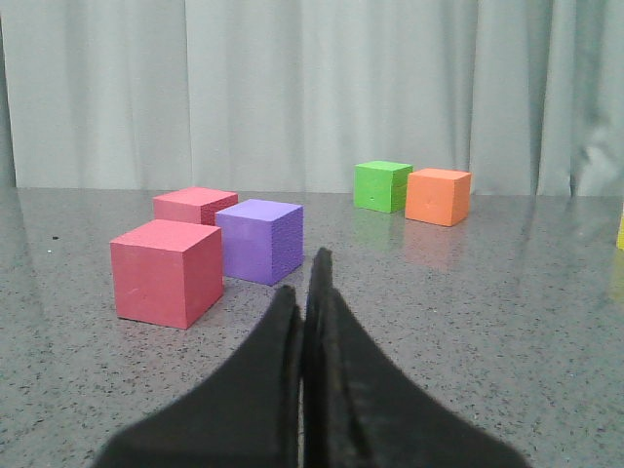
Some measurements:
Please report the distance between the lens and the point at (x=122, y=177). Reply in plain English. The range from the camera to the point at (x=122, y=177) is 780 millimetres.
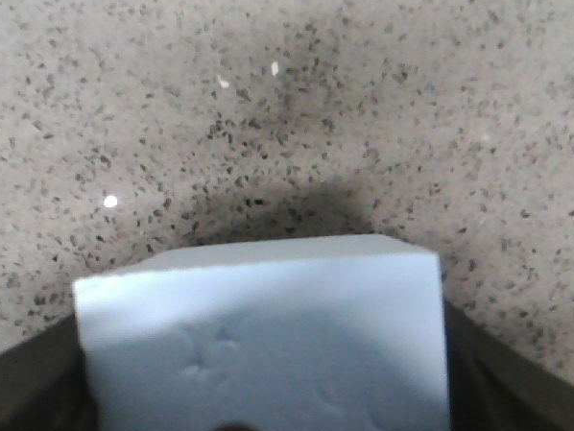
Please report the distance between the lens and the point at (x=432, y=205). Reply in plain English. The range from the camera to the point at (x=432, y=205) is 136 millimetres.
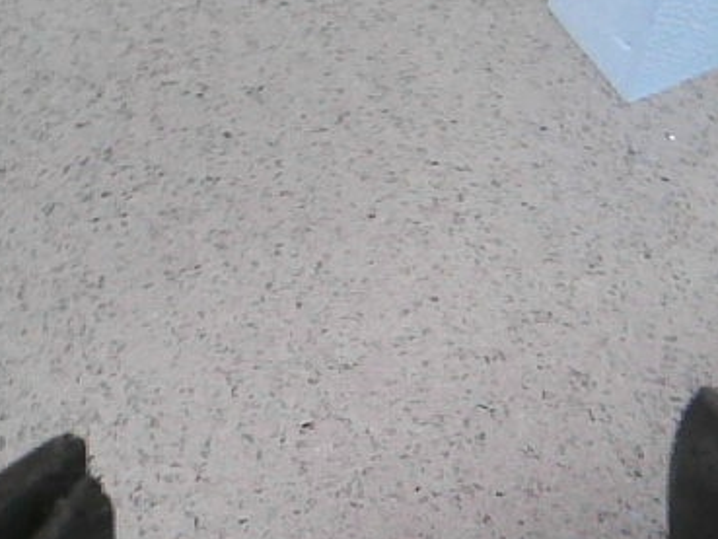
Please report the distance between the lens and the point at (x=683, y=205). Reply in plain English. The range from the camera to the point at (x=683, y=205) is 341 millimetres.
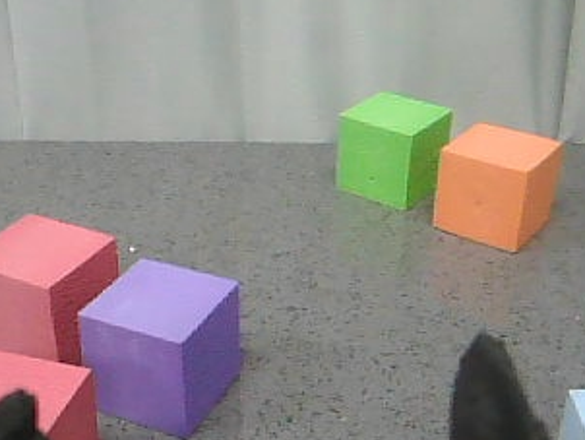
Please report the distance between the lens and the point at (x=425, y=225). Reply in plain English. The range from the camera to the point at (x=425, y=225) is 666 millimetres.
